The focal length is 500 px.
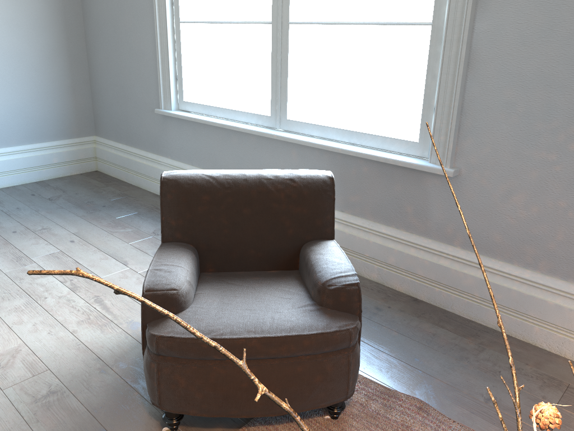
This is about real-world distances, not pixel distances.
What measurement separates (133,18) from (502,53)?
3.11m

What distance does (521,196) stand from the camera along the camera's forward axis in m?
2.34

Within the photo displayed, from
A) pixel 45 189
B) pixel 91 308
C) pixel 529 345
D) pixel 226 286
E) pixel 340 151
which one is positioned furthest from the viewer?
pixel 45 189

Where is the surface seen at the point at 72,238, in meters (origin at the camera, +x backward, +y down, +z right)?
(-3.50, 0.19, -1.51)

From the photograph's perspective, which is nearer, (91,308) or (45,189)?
(91,308)

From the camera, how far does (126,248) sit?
133 inches

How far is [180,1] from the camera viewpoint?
379 cm

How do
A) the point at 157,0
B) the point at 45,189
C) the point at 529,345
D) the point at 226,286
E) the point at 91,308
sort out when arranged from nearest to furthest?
the point at 226,286, the point at 529,345, the point at 91,308, the point at 157,0, the point at 45,189

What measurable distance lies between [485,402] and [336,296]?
81cm

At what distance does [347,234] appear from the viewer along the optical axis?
121 inches

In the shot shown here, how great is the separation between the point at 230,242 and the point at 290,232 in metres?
0.27

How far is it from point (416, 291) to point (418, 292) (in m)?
0.01

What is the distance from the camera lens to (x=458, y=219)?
2580 millimetres

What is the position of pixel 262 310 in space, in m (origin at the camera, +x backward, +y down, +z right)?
(-1.82, 0.36, -0.09)

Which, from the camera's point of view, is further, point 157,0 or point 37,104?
point 37,104

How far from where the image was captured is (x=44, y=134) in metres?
4.76

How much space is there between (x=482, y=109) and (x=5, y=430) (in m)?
2.41

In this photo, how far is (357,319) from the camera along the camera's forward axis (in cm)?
181

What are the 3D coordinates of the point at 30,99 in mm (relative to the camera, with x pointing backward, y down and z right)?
(-4593, -1045, -2370)

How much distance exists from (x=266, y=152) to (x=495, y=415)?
2.15m

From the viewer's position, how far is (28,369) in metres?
2.16

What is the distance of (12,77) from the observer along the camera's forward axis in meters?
4.44

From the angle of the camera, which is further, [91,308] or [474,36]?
[91,308]
